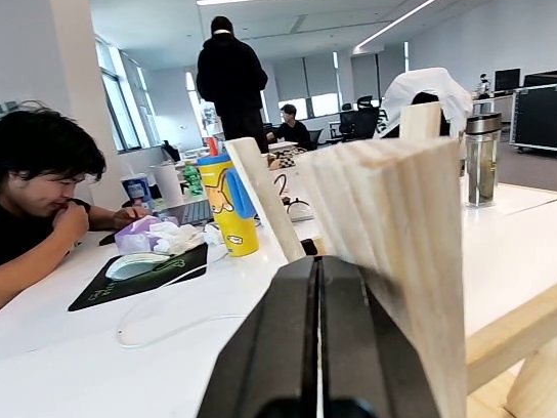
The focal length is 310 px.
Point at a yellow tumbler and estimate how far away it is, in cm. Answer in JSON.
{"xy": [231, 206], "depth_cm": 60.5}
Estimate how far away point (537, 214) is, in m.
0.577
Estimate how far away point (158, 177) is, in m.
1.203
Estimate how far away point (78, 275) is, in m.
0.713
